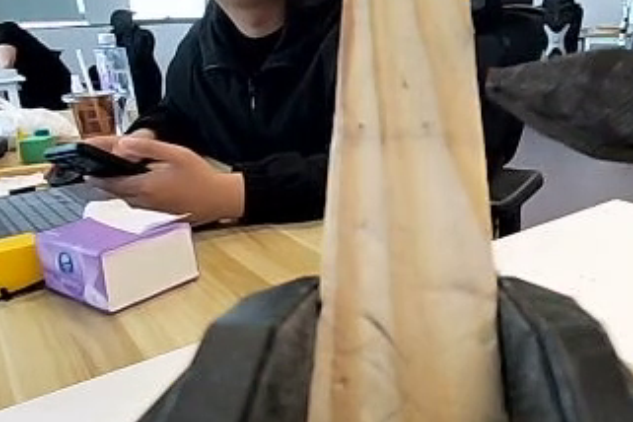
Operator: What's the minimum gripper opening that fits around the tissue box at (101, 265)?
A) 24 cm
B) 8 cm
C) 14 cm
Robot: B
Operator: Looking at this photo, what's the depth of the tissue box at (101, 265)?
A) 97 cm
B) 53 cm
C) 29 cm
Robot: B
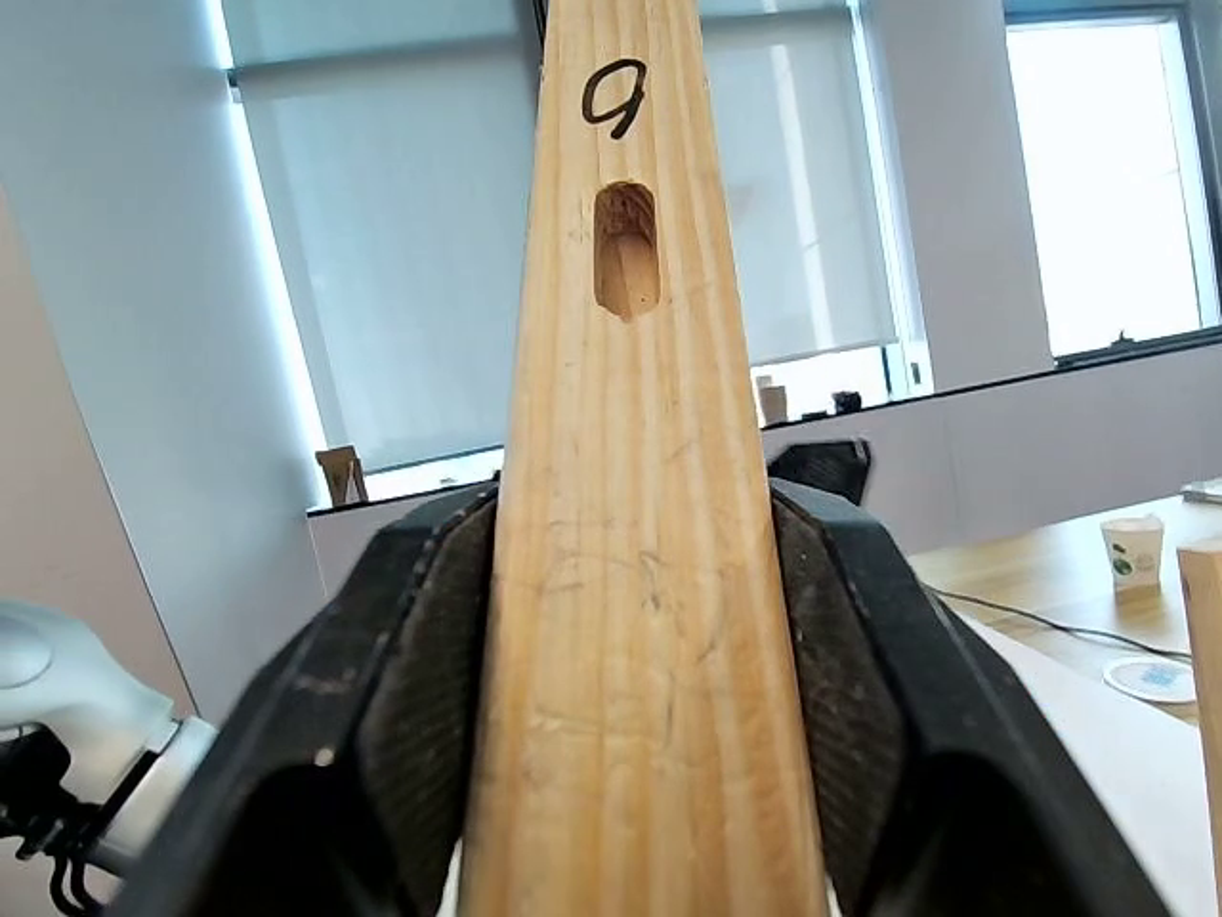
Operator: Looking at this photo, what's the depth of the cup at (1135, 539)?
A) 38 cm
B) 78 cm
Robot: B
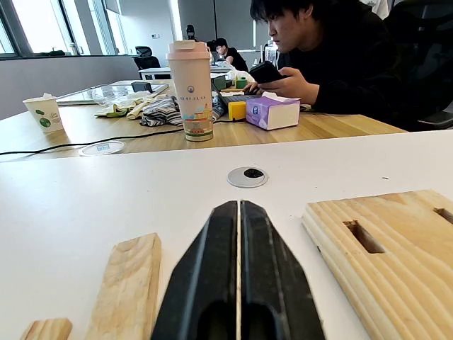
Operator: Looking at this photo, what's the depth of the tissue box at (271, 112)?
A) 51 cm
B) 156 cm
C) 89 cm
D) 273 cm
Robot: A
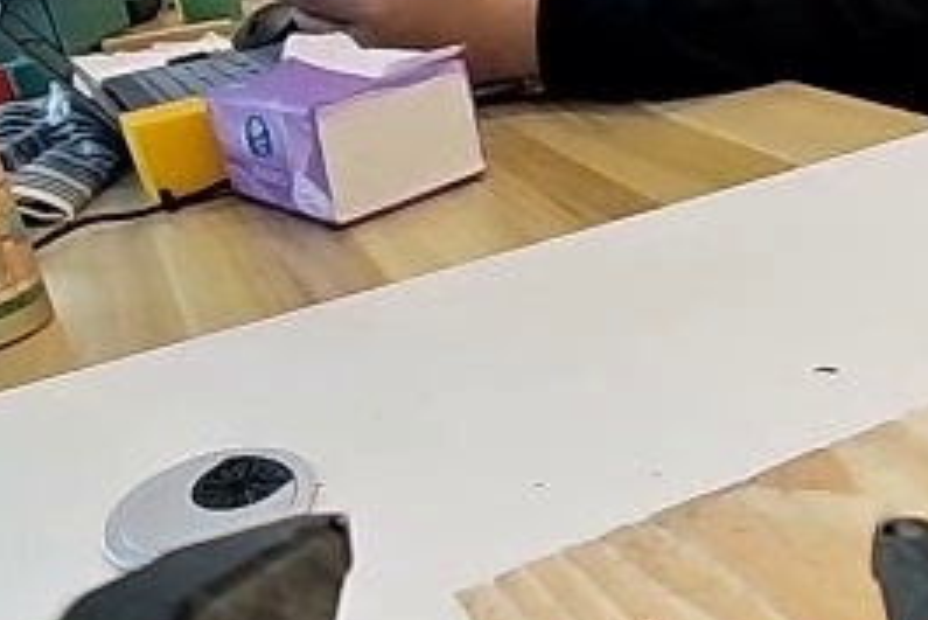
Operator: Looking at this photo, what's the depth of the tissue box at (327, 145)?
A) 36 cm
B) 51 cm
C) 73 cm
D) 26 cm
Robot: B
